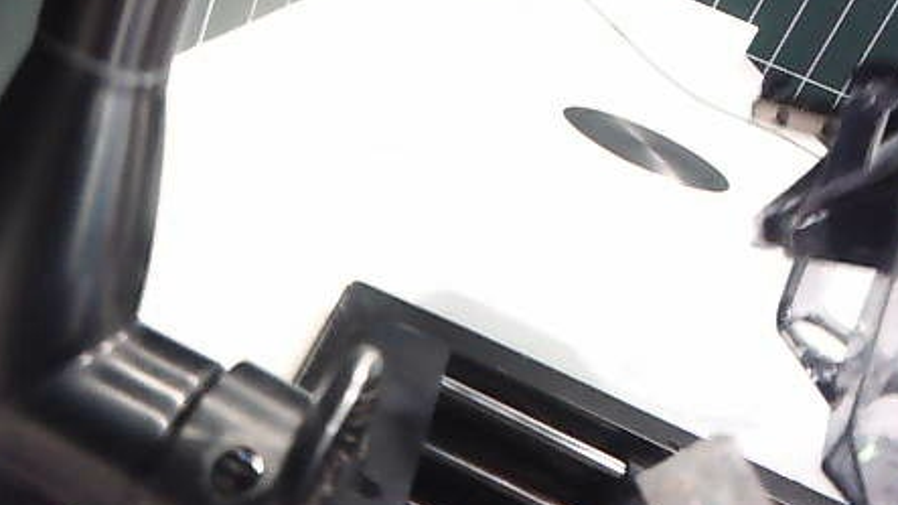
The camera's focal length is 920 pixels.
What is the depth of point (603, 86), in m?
1.064
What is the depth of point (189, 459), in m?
0.162
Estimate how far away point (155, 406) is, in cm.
16.8
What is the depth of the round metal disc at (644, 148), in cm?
85.4
